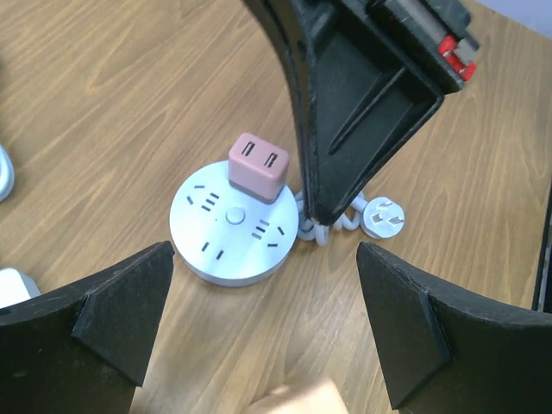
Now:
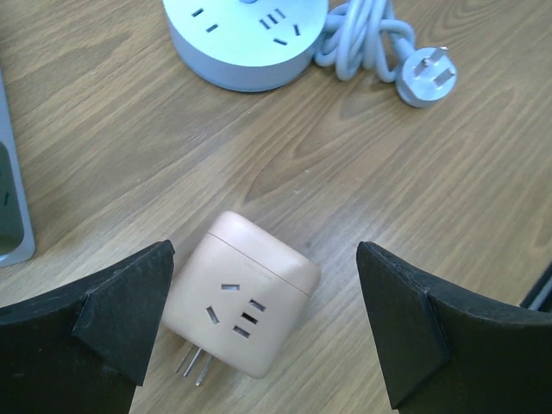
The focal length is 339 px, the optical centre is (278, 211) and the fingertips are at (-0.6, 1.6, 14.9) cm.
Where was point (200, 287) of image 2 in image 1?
out of view
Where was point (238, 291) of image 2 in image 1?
out of view
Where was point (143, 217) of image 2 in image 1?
out of view
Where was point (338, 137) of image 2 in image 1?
[335, 288]
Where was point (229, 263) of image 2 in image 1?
out of view
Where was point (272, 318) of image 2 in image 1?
out of view
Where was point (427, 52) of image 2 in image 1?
[377, 202]
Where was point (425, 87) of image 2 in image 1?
[385, 227]
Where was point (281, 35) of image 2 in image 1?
[271, 240]
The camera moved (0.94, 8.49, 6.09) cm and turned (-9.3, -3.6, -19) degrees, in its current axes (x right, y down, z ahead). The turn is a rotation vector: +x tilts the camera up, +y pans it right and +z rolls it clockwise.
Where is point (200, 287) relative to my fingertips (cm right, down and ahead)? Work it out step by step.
In image 1: out of view, so can't triangulate
Depth ≈ 14.3 cm
Right of the camera = (x − centre x) × depth / focal length = (200 − 278) × 14.3 / 339 = -3.3 cm
Down from the camera = (y − centre y) × depth / focal length = (287 − 211) × 14.3 / 339 = 3.2 cm
From the fingertips = (right, down, depth) − fingertips = (-3.3, 3.2, 14.3) − (-0.6, 1.6, 14.9) = (-2.7, 1.6, -0.6) cm
Would closing now pinch that exact spot? maybe
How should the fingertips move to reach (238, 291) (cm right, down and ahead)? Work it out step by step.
In image 1: out of view, so can't triangulate
Depth ≈ 14.5 cm
Right of the camera = (x − centre x) × depth / focal length = (238 − 278) × 14.5 / 339 = -1.7 cm
Down from the camera = (y − centre y) × depth / focal length = (291 − 211) × 14.5 / 339 = 3.4 cm
From the fingertips = (right, down, depth) − fingertips = (-1.7, 3.4, 14.5) − (-0.6, 1.6, 14.9) = (-1.1, 1.8, -0.4) cm
Would closing now pinch that exact spot? yes
